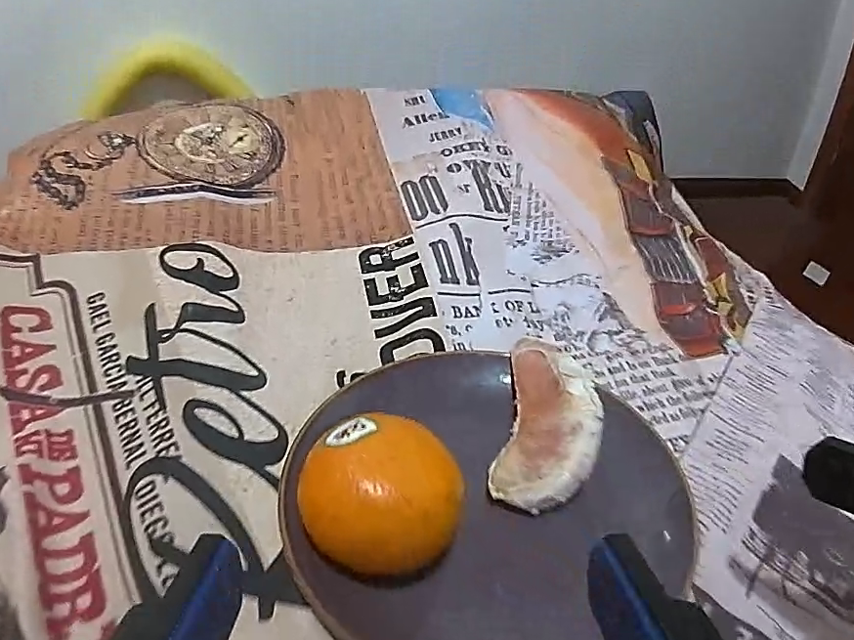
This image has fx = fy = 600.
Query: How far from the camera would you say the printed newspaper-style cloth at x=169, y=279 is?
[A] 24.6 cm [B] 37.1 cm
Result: B
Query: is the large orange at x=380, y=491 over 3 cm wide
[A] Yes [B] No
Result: A
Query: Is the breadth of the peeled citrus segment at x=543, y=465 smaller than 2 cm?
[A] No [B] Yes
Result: A
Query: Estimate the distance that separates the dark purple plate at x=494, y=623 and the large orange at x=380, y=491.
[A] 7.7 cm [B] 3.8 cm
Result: A
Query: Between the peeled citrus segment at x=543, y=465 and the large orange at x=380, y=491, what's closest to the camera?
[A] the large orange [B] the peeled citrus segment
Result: A
